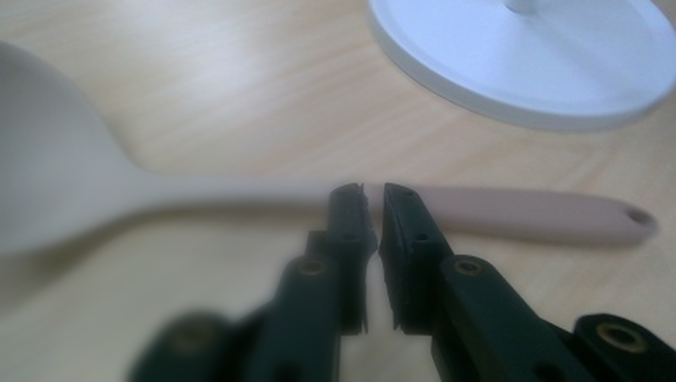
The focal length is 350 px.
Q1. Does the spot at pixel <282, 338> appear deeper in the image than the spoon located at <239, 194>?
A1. No

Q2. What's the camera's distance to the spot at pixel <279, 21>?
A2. About 0.222 m from the camera.

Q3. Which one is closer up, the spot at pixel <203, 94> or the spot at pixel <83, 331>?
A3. The spot at pixel <83, 331> is closer to the camera.

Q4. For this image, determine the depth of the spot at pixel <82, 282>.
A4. Close to 0.128 m.

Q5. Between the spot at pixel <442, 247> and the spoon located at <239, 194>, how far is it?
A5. 0.100 m

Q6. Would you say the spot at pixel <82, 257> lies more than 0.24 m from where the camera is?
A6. No

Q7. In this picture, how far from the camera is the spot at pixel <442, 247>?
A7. Its depth is about 0.073 m.

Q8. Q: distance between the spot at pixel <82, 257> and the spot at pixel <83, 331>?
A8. ~0.029 m

